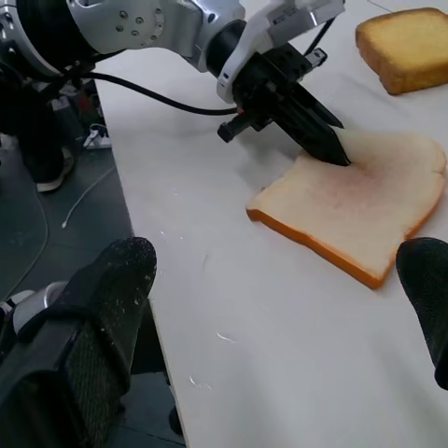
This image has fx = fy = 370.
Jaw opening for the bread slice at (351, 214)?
It's about 10.1 centimeters across.
